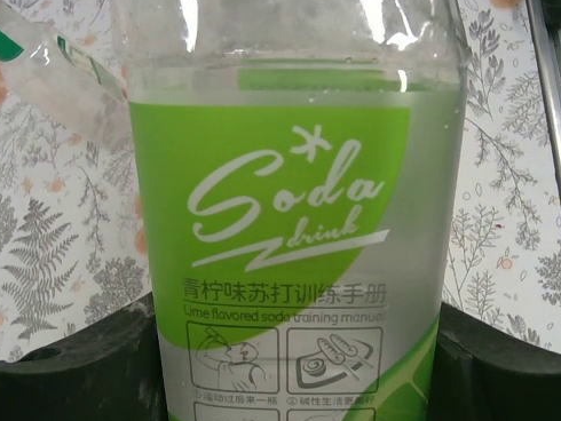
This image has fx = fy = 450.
How far back from the lens is the spot at column 101, row 74? Measure in cm. Digits only. Answer: 43.5
How far back from the lens is the spot at column 196, row 251? Measure in cm. Digits only. Answer: 7.2
How far back from the lens is the spot at column 44, row 26? Measure in cm. Digits only. Answer: 38.6
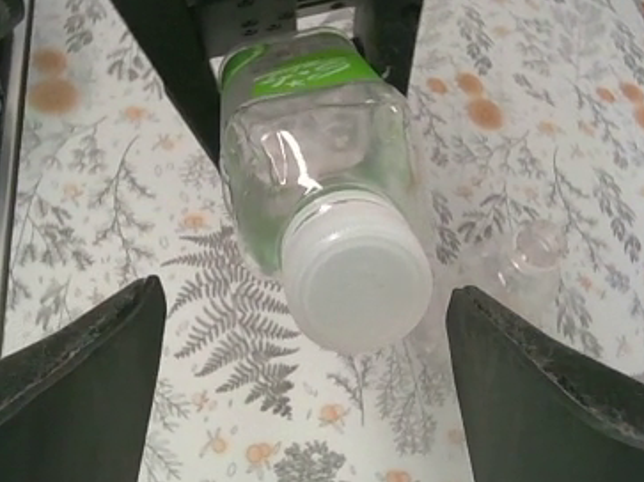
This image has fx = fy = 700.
How far back from the lens is the spot at column 158, row 468? Measure in cm. Digits only. Answer: 44.6
How far back from the lens is the spot at column 178, row 75? Measure in cm. Digits only. Answer: 23.4
How far back from the lens is the spot at column 371, row 415? Measure in cm. Digits only. Answer: 50.0
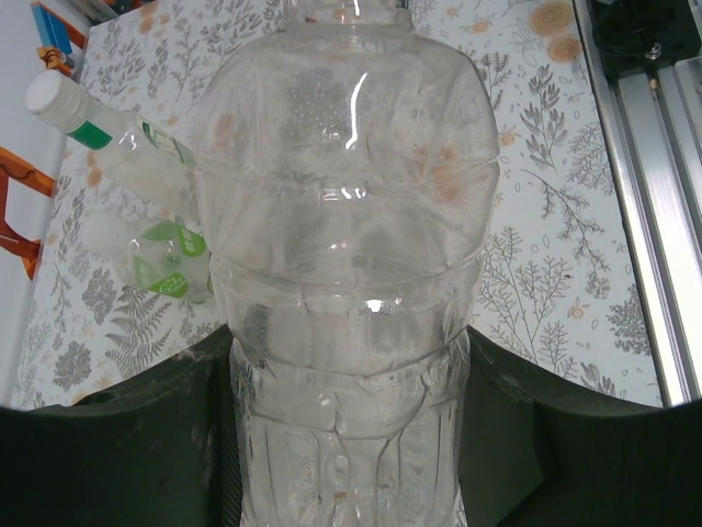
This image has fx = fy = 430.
How far back from the lens is the spot at column 569, row 51? Measure in cm. Digits only. Answer: 40.4
How far back from the lens is the spot at column 408, row 404? Measure in cm. Digits only. Answer: 10.2
How far back from the lens is the spot at column 29, row 153? Measure in cm. Digits only. Answer: 64.8
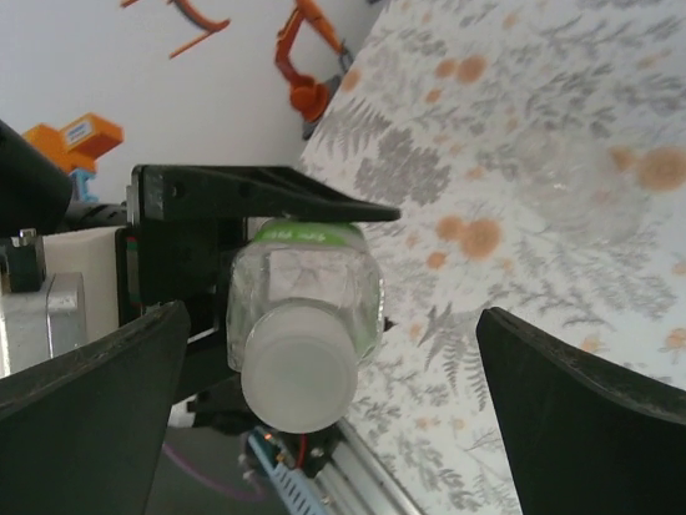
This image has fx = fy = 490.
How far back from the lens is the spot at column 398, row 424? Measure in cm. Digits only. Answer: 52.1
How far back from the lens is the spot at column 19, row 241? Measure in cm. Digits only. Answer: 15.9
How far back from the lens is the spot at column 624, row 127? Measure in cm. Digits only. Answer: 44.8
